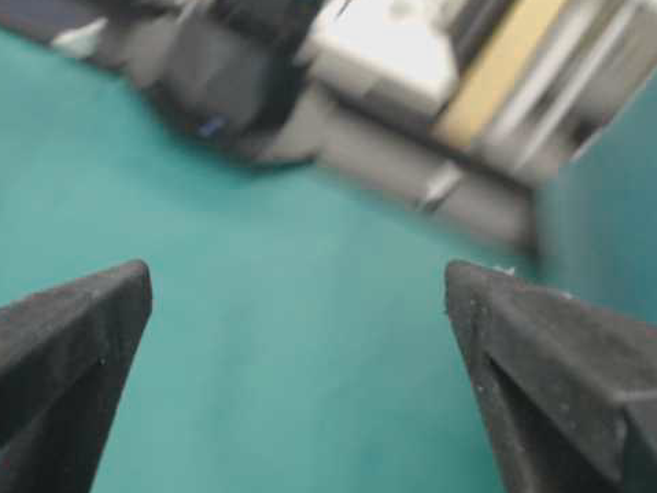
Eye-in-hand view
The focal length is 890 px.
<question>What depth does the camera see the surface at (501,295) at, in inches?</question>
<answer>5</answer>
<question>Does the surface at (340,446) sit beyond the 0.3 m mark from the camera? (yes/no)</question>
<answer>yes</answer>
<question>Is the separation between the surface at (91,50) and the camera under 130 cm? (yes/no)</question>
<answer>yes</answer>
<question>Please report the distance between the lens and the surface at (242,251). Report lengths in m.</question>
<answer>0.66</answer>
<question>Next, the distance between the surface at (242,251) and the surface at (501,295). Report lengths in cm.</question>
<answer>53</answer>
